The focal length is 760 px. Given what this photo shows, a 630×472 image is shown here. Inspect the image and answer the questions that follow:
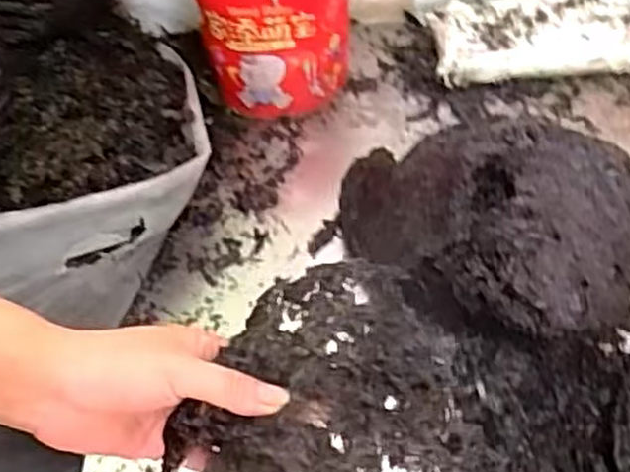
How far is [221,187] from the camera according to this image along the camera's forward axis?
0.79 metres

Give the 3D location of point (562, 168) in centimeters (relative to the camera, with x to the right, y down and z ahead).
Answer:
(22.0, -6.2, 69.0)

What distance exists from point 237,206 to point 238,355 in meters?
0.38

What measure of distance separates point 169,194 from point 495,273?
28.5 centimetres

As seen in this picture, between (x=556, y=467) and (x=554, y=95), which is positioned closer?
(x=556, y=467)

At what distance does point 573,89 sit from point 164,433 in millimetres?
643

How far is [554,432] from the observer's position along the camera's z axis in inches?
24.87

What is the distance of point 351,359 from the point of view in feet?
1.37

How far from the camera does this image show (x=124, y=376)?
0.36m

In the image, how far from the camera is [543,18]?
0.87 metres

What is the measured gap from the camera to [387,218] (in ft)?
2.28

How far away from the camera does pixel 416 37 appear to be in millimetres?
921

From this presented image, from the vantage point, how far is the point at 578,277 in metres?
0.64

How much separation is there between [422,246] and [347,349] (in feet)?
0.80

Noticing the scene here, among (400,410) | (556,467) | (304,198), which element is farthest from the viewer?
(304,198)

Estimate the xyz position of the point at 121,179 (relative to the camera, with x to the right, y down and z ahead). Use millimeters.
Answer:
(-173, -51, 664)

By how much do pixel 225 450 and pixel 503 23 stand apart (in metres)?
0.65

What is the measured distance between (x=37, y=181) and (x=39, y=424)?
0.30 m

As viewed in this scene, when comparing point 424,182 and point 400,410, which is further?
point 424,182

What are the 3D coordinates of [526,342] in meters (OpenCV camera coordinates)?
(0.180, 0.089, 0.679)

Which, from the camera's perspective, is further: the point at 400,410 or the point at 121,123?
the point at 121,123

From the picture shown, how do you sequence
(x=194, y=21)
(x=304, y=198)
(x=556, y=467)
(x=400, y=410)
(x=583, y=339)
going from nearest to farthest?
1. (x=400, y=410)
2. (x=556, y=467)
3. (x=583, y=339)
4. (x=304, y=198)
5. (x=194, y=21)

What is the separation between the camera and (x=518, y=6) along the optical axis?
34.83 inches
